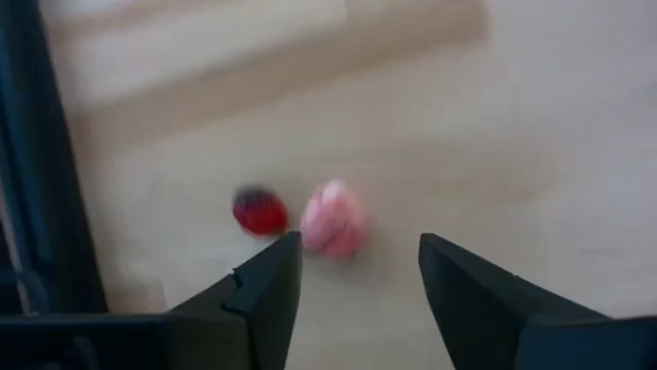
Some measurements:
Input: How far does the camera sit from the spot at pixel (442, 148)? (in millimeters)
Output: about 138mm
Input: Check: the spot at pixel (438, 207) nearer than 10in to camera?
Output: yes
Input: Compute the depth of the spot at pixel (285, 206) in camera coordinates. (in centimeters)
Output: about 15.2cm
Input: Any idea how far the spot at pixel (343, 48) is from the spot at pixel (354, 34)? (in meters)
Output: about 0.008m
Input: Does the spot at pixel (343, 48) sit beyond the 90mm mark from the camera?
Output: yes
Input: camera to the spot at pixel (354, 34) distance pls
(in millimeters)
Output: about 143mm
